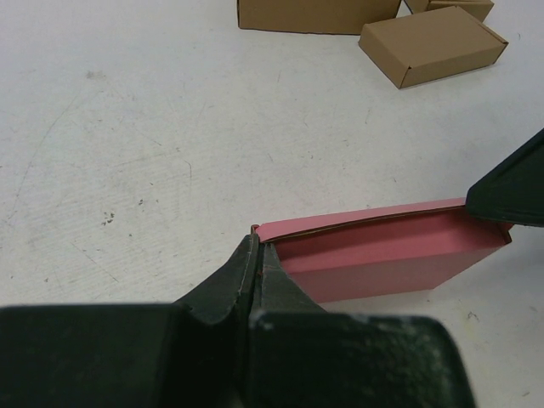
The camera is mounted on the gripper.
dist the paper box at pixel (382, 256) to point (85, 67), in millimetres? Answer: 339 mm
Work out whether point (152, 261) or the paper box at pixel (382, 256) is the more distant one. Answer: Point (152, 261)
Figure out whether point (314, 148) or point (336, 291) is nearer the camera. Answer: Point (336, 291)
What depth would a depth sensor at the camera report for point (437, 87), in millimetres? Answer: 348 mm
point (375, 252) further than 400 mm from cam Answer: No
depth check: point (530, 337) vs point (85, 67), which is farther Answer: Point (85, 67)
From point (375, 252), how far is point (152, 261), in millimetres? Answer: 150 mm
